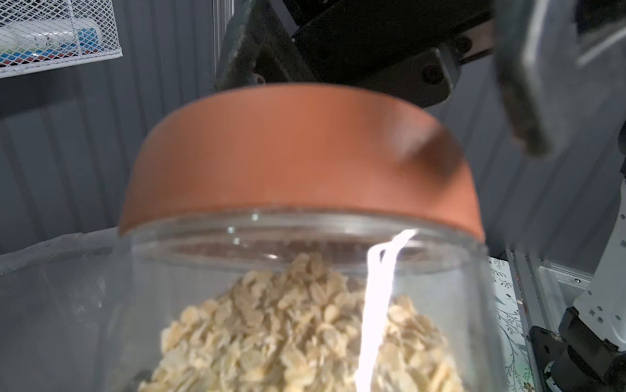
distance from the spot at (x=93, y=31) to the spot at (x=582, y=226) (centimeters): 90
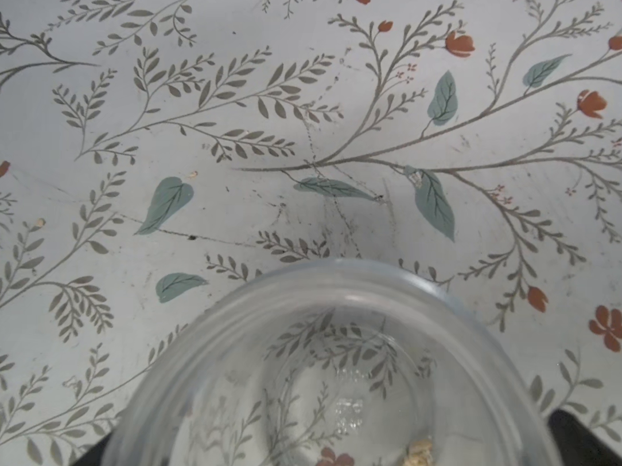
distance from the spot at (x=88, y=403) to the spot at (x=567, y=159) (centimeters): 24
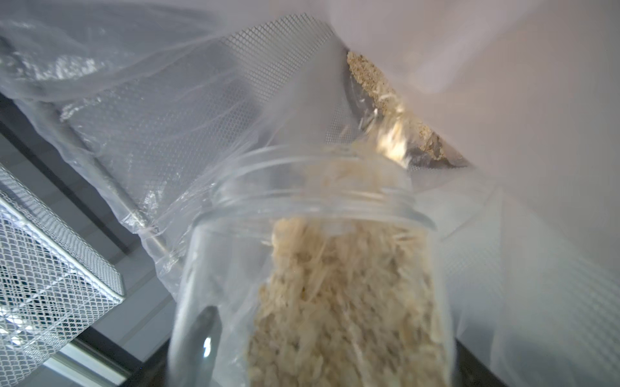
distance from the spot at (x=180, y=250) to the spot at (x=83, y=291) (centimeters): 17
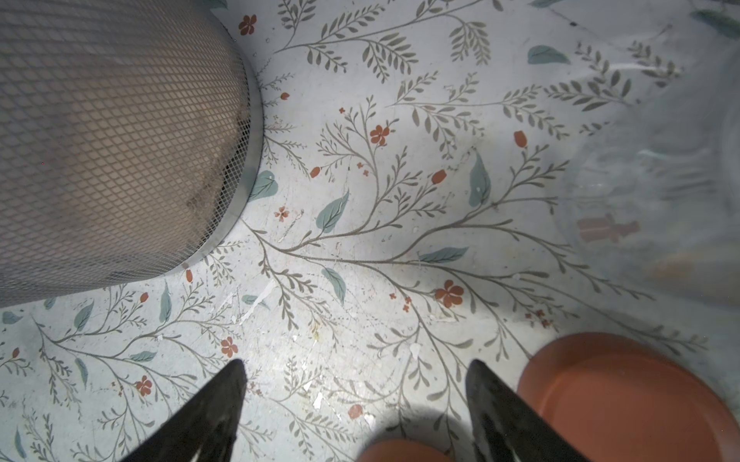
distance from the spot at (x=577, y=371) to the spot at (x=207, y=89) (centimeters): 24
